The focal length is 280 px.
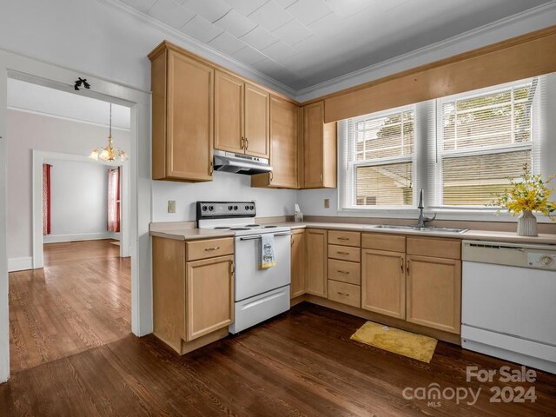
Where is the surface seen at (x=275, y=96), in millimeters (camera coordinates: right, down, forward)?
(-26, -1357, 3400)

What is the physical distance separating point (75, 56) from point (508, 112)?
12.3 feet

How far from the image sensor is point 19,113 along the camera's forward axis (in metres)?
4.71

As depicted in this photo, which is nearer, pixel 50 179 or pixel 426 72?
pixel 426 72

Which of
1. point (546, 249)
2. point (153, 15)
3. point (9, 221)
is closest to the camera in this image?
point (546, 249)

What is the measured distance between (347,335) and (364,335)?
0.48 feet

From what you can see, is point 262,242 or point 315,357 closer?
point 315,357

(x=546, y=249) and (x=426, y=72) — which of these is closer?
(x=546, y=249)

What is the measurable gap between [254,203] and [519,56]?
9.37 ft

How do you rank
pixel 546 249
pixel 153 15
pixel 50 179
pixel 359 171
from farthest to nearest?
pixel 50 179 → pixel 359 171 → pixel 153 15 → pixel 546 249

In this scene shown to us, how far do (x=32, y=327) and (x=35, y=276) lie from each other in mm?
2289

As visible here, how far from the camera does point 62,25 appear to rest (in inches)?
82.0

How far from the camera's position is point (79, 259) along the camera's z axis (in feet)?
19.0

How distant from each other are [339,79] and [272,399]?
3583 millimetres

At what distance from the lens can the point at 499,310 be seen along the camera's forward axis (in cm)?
209

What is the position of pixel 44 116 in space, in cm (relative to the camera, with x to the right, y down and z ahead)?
(-415, -163, 497)

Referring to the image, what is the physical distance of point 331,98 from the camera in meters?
3.46

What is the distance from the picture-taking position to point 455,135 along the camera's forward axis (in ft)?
9.48

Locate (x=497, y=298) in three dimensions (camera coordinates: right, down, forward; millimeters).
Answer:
(1645, 674, 2098)

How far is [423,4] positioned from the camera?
235 cm

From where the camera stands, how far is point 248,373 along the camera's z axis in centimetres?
196

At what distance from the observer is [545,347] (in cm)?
192

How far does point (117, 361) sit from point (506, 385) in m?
2.70
